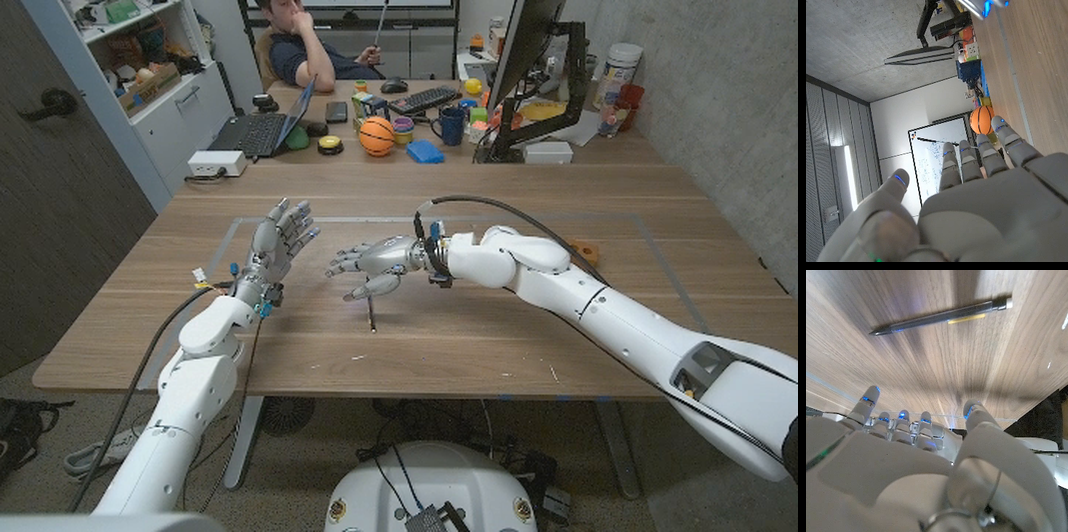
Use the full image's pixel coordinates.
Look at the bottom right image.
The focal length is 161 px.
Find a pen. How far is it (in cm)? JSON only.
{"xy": [942, 317], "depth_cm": 15.2}
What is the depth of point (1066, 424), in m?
0.93
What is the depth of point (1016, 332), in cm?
16.3
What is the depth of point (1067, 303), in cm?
12.9
